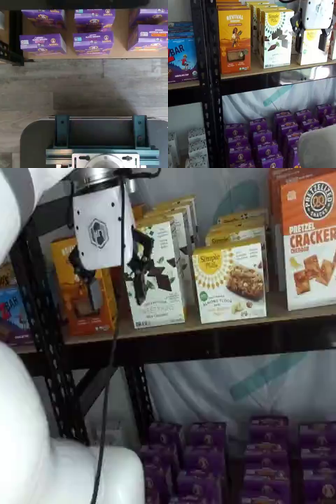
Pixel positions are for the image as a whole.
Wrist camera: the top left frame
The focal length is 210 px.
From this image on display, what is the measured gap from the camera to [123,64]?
3.269 feet

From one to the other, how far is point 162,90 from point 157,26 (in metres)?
0.370

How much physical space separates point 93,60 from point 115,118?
39.4cm

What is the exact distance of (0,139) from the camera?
101.8cm

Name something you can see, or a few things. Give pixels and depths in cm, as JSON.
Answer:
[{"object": "low shelf", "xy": [121, 52], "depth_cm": 92.5}]

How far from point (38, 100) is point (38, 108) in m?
0.040

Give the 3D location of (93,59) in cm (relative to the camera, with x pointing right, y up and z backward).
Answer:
(4.6, 11.9, -100.3)

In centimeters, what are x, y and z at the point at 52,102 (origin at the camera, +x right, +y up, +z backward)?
(-15.0, -8.6, -100.8)

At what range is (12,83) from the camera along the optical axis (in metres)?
1.017

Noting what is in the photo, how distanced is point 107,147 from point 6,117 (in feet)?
1.963

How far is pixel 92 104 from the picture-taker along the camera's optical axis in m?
1.000

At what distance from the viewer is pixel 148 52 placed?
92.1cm

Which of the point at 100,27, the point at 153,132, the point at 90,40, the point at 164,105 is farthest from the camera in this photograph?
the point at 164,105

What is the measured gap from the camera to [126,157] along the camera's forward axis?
586 millimetres

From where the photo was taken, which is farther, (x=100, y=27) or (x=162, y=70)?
(x=162, y=70)

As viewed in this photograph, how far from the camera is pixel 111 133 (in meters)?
0.667

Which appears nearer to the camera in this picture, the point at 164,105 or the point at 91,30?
the point at 91,30

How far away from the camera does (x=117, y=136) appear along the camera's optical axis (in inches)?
26.21
